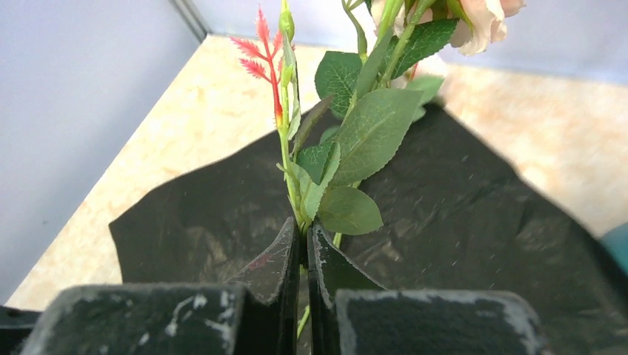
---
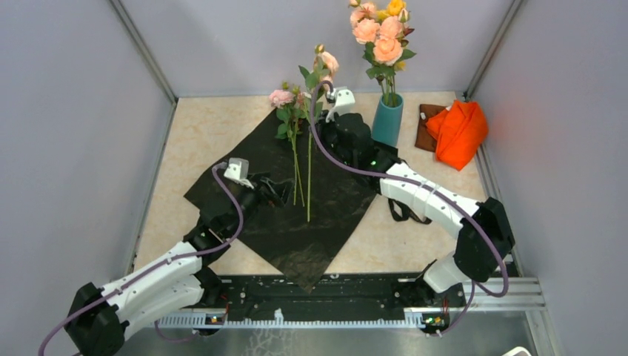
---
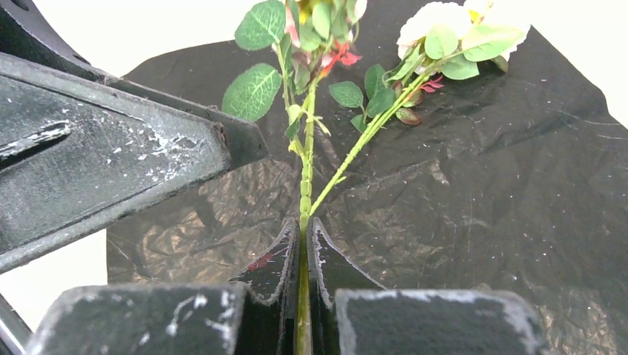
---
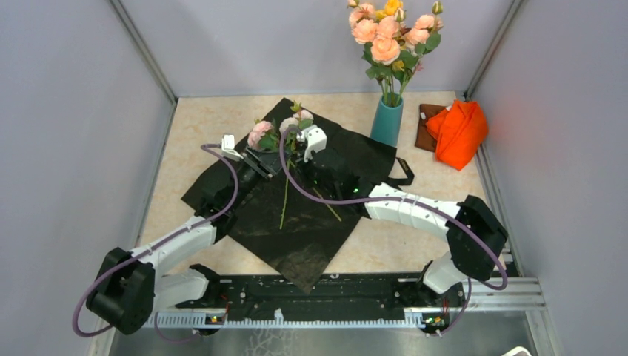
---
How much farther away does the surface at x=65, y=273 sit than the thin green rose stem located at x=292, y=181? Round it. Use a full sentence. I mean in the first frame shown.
Along the optical axis, the surface at x=65, y=273 lies beyond the thin green rose stem located at x=292, y=181 by 39 cm.

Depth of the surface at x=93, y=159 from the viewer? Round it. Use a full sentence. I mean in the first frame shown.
The camera sees the surface at x=93, y=159 at a depth of 63 cm.

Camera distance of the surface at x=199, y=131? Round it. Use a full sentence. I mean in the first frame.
Looking through the camera, the surface at x=199, y=131 is about 59 cm away.

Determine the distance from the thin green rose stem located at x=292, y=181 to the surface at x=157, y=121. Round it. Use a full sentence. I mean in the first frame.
Measured in 3D, the distance from the thin green rose stem located at x=292, y=181 to the surface at x=157, y=121 is 60 cm.

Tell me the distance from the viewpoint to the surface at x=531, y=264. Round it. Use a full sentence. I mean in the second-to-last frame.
The camera sees the surface at x=531, y=264 at a depth of 29 cm.

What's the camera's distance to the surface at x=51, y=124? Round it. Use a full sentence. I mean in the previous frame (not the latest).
The surface at x=51, y=124 is at a depth of 7 cm.

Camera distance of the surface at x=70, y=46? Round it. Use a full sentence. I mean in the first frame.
The surface at x=70, y=46 lies at roughly 55 cm from the camera.

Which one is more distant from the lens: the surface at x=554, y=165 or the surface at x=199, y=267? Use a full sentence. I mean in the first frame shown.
Of the surface at x=554, y=165 and the surface at x=199, y=267, the more distant from the viewpoint is the surface at x=199, y=267.

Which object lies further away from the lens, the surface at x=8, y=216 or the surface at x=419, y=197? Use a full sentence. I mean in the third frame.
Of the surface at x=8, y=216 and the surface at x=419, y=197, the camera is farther from the surface at x=419, y=197.

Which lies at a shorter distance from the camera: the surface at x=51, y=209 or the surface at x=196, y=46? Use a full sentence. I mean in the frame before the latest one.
Weighing the surface at x=51, y=209 against the surface at x=196, y=46 for camera distance, the nearer is the surface at x=51, y=209.

